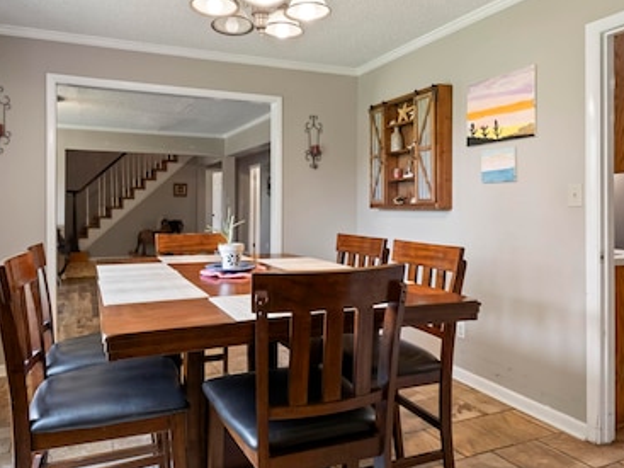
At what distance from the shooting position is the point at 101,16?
9.81 ft

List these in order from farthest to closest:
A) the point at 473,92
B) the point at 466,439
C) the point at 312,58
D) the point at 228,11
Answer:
the point at 312,58 → the point at 473,92 → the point at 466,439 → the point at 228,11

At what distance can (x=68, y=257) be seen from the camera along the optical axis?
30.7 feet

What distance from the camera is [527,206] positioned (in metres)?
2.89

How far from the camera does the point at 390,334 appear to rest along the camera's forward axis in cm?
133

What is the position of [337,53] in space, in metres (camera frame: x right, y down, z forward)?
(0.19, -1.45, 3.87)

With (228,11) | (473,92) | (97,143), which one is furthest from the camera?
(97,143)

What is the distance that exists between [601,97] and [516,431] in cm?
176

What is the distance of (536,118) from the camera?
280cm

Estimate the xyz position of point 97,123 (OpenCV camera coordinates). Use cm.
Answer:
(-312, -161, 680)

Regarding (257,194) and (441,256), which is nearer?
(441,256)

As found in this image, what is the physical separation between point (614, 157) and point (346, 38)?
1919 mm

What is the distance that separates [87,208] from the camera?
9.89 m

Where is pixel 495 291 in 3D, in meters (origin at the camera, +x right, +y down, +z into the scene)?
(1.14, 0.36, 3.14)

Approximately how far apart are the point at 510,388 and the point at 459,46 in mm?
2210

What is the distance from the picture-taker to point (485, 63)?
10.2 ft

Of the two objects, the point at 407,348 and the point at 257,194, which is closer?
the point at 407,348

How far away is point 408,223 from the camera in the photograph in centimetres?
386

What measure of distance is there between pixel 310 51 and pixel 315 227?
1.45 metres

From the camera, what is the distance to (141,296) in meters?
1.66

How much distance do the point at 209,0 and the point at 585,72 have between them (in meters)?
1.92

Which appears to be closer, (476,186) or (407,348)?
(407,348)

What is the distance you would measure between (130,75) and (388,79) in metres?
2.04
